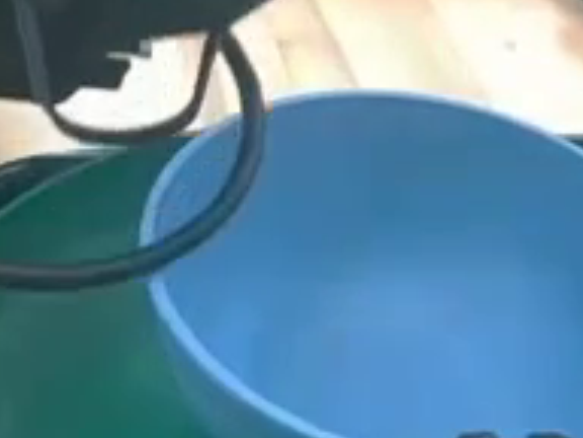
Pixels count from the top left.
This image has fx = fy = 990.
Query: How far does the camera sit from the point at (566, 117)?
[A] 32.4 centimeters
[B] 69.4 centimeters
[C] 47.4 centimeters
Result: [C] 47.4 centimeters
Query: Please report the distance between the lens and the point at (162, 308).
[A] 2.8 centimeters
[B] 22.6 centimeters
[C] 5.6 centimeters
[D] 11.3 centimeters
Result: [B] 22.6 centimeters
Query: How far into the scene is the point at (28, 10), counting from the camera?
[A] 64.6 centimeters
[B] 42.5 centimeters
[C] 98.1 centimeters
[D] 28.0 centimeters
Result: [D] 28.0 centimeters
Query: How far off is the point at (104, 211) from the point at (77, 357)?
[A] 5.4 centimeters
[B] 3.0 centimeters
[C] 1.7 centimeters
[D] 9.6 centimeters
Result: [A] 5.4 centimeters
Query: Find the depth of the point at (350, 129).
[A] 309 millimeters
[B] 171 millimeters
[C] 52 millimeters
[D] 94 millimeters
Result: [A] 309 millimeters
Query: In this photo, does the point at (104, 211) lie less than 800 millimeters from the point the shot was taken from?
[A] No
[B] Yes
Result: [B] Yes
